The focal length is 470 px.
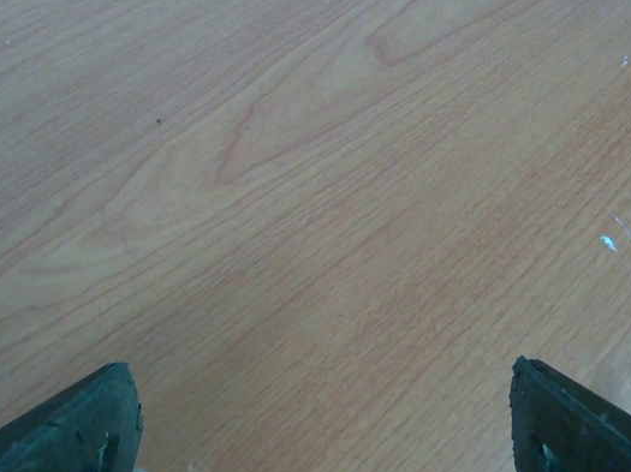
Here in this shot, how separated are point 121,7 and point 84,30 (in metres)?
0.024

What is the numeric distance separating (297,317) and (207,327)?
34 mm

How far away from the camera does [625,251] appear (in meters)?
0.203

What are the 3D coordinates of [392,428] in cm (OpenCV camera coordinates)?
(2.7, 6.8, 16.8)

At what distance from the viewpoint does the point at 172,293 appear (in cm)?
18.3

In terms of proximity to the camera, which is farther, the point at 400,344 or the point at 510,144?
the point at 510,144

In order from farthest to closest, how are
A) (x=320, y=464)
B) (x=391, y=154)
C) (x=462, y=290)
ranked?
1. (x=391, y=154)
2. (x=462, y=290)
3. (x=320, y=464)

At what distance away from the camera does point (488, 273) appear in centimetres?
19.5

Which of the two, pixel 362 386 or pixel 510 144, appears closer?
pixel 362 386

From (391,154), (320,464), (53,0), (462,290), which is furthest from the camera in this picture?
(53,0)

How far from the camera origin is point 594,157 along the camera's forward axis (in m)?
0.222

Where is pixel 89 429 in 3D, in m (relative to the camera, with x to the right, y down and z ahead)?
(-0.038, 0.032, 0.078)

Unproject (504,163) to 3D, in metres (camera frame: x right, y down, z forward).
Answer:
(0.088, -0.034, 0.218)

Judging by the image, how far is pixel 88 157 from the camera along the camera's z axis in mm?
205

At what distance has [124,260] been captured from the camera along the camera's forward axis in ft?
0.614

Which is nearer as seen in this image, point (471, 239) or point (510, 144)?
point (471, 239)

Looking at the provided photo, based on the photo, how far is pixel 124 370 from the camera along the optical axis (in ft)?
0.303

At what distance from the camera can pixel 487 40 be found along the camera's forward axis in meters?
0.250

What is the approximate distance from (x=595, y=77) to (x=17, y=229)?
287 mm

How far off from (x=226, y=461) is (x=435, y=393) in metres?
0.077

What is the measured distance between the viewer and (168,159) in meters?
0.207

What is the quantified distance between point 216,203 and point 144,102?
65mm

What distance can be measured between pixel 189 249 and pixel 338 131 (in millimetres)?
87
